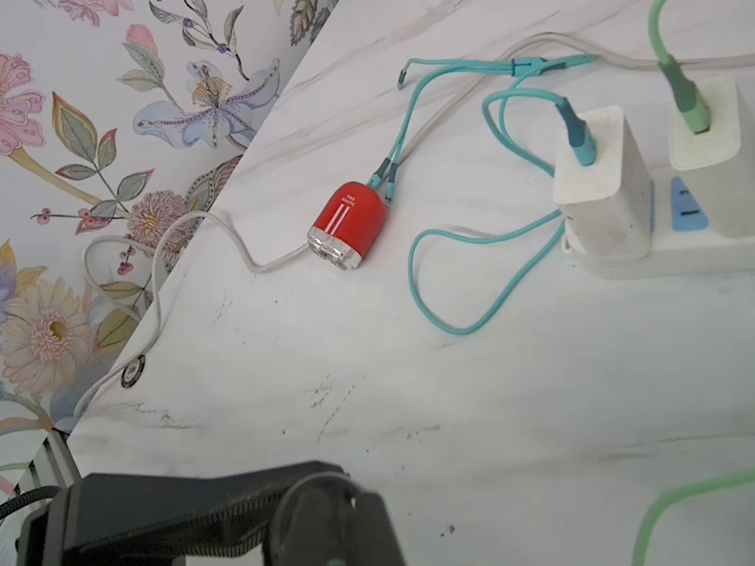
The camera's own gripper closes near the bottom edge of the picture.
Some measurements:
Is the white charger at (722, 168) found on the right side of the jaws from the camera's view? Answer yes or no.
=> Yes
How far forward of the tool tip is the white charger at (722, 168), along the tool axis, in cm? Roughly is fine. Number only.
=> 15
